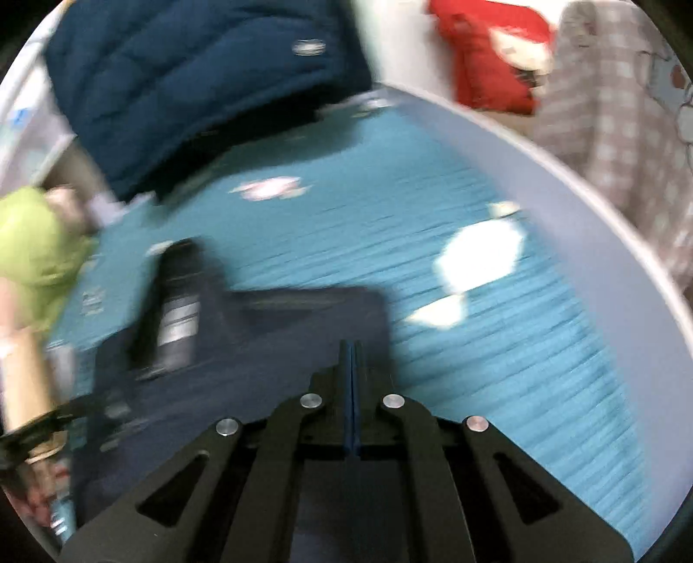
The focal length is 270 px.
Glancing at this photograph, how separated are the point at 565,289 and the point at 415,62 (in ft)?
2.772

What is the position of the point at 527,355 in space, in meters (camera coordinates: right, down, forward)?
(0.140, 0.055, 0.167)

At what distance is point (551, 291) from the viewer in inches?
7.49

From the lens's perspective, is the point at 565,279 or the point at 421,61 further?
the point at 421,61

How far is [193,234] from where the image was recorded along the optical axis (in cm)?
46.7

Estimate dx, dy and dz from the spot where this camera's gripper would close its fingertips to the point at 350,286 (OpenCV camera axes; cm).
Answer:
(0.3, -3.5, 13.7)

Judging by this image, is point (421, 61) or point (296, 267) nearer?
point (296, 267)

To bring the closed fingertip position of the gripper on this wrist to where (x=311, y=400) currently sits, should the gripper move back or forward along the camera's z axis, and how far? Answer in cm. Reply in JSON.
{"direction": "back", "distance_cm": 4.9}

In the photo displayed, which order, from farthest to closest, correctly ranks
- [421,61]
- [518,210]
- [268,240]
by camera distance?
[421,61] → [268,240] → [518,210]

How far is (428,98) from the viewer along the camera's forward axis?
34.9 centimetres

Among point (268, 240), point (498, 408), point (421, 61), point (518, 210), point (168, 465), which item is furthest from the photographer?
point (421, 61)

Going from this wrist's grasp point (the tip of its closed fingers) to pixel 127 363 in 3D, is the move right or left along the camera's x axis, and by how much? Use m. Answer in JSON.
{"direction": "left", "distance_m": 0.265}

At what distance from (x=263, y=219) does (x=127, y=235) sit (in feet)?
1.947

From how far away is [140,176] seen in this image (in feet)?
1.327

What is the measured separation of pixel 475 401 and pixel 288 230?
0.318m

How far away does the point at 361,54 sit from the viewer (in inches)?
15.40

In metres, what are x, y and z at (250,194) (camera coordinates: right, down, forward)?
(-0.192, -0.180, 0.494)

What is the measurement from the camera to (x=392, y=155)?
43.8cm

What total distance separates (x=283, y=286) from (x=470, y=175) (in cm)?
28.5

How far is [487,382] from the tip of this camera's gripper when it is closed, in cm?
11.4

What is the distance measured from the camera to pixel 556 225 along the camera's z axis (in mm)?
188

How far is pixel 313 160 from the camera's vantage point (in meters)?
0.512

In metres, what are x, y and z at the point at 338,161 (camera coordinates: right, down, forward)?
(-0.014, -0.234, 0.478)

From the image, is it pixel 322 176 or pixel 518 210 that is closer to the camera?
pixel 518 210

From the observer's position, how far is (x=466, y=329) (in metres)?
0.199

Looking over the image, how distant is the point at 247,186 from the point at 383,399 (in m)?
0.551

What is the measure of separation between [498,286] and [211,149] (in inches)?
25.10
